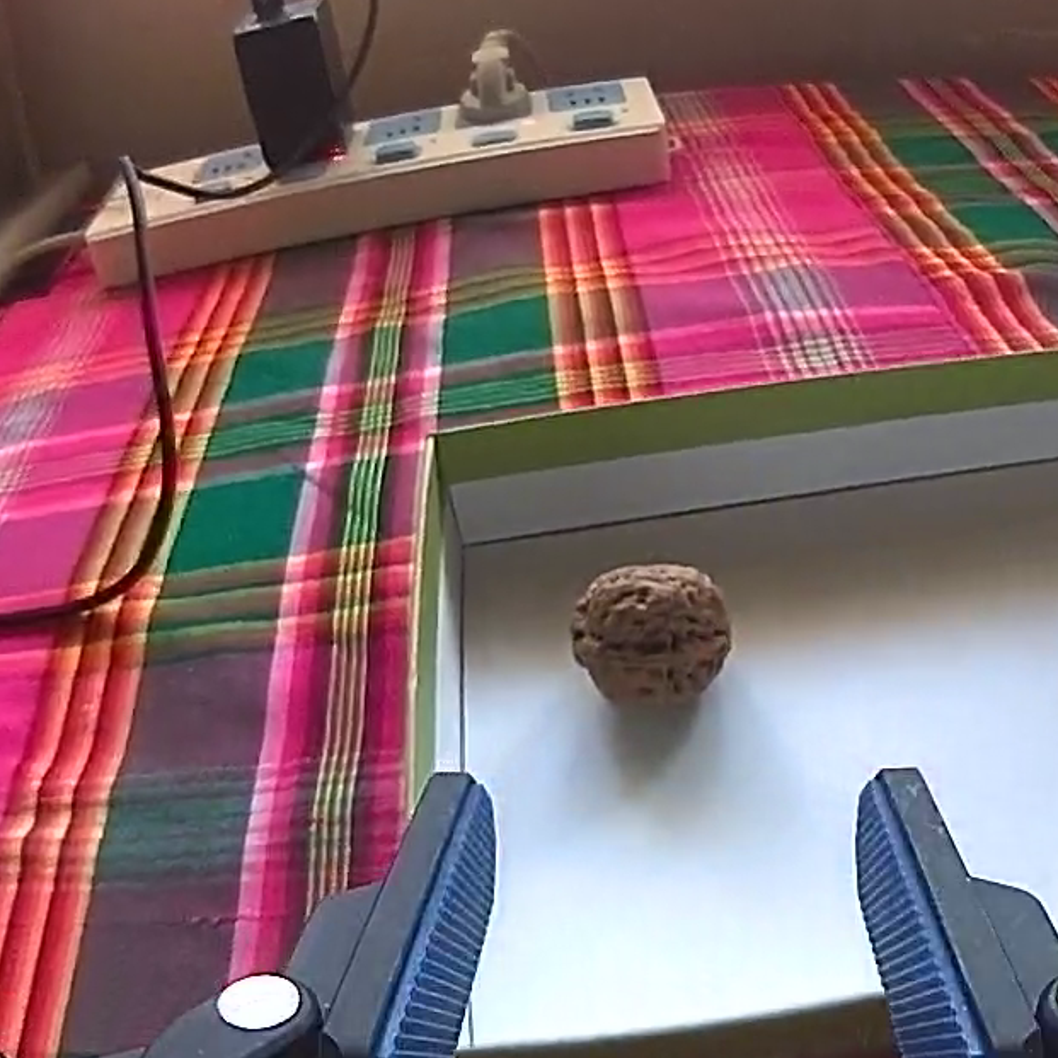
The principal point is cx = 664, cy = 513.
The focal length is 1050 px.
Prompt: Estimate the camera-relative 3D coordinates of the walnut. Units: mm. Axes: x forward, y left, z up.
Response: (200, 4, -19)

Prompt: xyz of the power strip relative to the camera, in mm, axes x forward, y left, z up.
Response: (399, 32, 157)

